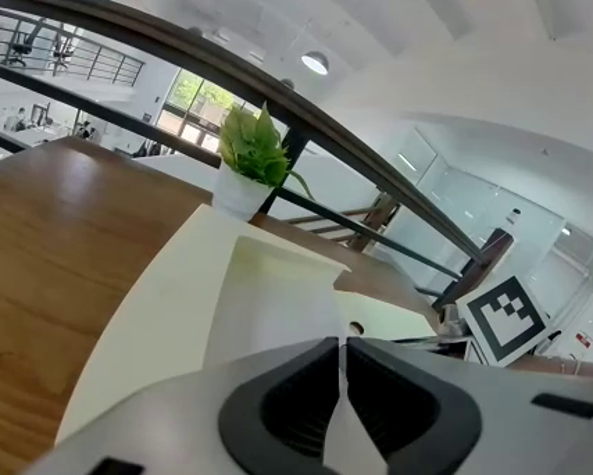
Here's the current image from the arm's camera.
point (374, 174) depth value - 0.59 meters
Euclidean point (335, 70)–point (247, 142) - 5.39 meters
point (335, 70) range from camera - 4.08 meters
point (247, 142) distance to camera - 0.33 meters
point (439, 200) camera distance - 3.48 meters
nearer to lens (point (209, 88) / point (439, 53)) - point (439, 53)
point (507, 209) camera depth - 2.30 meters
